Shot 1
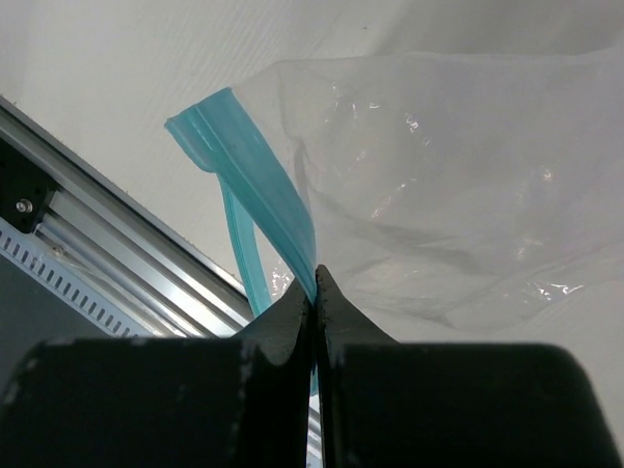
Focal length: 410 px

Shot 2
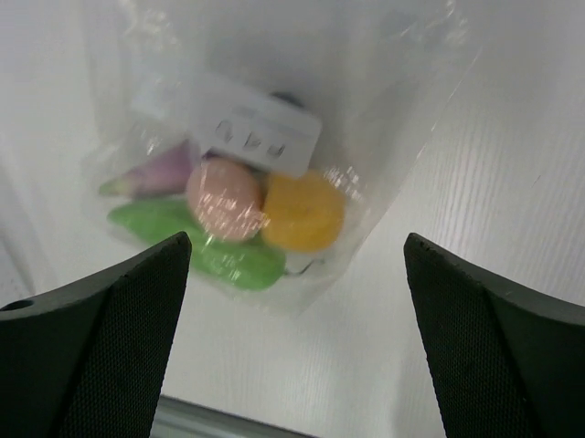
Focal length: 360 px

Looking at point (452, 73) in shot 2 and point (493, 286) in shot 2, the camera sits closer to point (493, 286) in shot 2.
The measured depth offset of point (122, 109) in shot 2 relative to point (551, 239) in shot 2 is 2.0 in.
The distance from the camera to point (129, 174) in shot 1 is 14.8 in.
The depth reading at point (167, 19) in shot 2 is 11.1 in.
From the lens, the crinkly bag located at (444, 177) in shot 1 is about 11.6 in away.
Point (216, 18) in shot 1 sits 12.4 in from the camera.
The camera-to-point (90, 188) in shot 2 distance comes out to 13.6 in.
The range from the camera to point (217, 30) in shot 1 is 12.5 in.
